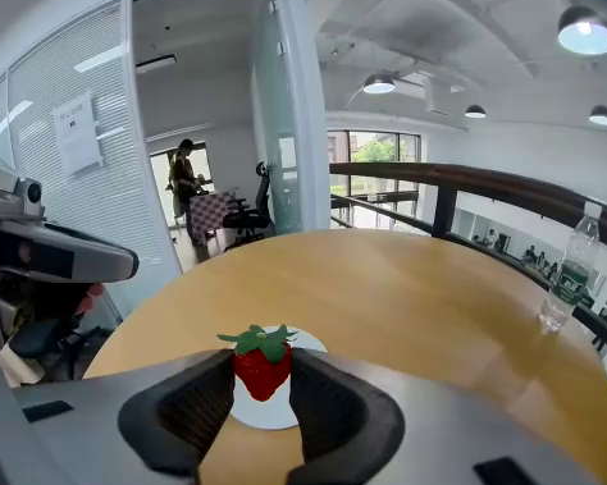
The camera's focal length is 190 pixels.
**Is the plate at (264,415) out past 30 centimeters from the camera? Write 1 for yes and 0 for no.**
0

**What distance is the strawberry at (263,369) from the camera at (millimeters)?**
The strawberry at (263,369) sits about 89 millimeters away.

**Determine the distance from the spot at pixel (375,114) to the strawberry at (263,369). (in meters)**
It's about 5.416 meters.

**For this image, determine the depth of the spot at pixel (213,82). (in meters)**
Roughly 2.841 meters from the viewpoint.

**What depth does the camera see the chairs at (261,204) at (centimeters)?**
Its depth is about 221.6 centimeters.

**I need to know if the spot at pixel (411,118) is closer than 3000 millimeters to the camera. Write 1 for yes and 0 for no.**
0

